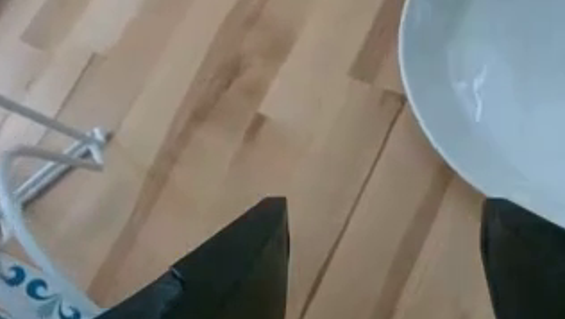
Q: How far is pixel x=522, y=122 from me, looking through this camera?
A. 49.4 centimetres
B. 31.9 centimetres
A: B.
Q: What's the as-the-crow-flies distance from pixel x=522, y=122 to pixel x=283, y=190?
A. 7.1 centimetres
B. 14.5 centimetres
A: B.
Q: Pixel x=433, y=271 vs pixel x=315, y=76, which is nearer the lens?
A. pixel x=433, y=271
B. pixel x=315, y=76
A: A.
Q: From the camera, how far is pixel x=501, y=106?
A. 69.0 centimetres
B. 47.3 centimetres
C. 22.3 centimetres
D. 32.5 centimetres
A: D.
Q: Kindly provide the distance between pixel x=428, y=147 and pixel x=501, y=106.
A. 10.4 centimetres
B. 48.1 centimetres
C. 4.9 centimetres
D. 22.4 centimetres
A: C.
Q: How distant is pixel x=433, y=271 from pixel x=315, y=76?
A. 3.2 centimetres
B. 1.5 centimetres
C. 6.7 centimetres
D. 14.2 centimetres
A: D.
Q: Report the depth value at pixel x=283, y=190.
A. 16.3 centimetres
B. 7.5 centimetres
C. 3.5 centimetres
D. 35.2 centimetres
A: D.
